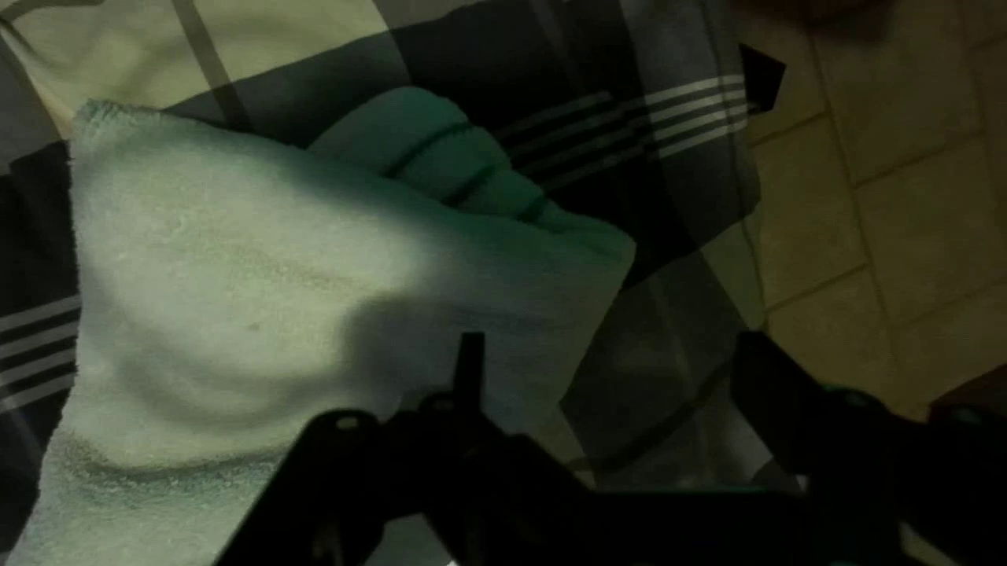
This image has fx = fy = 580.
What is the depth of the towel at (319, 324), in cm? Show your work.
True span: about 20.2 cm
Endpoints: (78, 335), (604, 313)
Apparent span = sqrt((604 - 78)^2 + (335 - 313)^2) = 526 px
Distance from the camera = focal length * true span / apparent span = 580 * 20.2 / 526 = 22.3 cm
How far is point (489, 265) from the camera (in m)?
0.213
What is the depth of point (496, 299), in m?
0.215
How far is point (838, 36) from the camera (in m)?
1.066
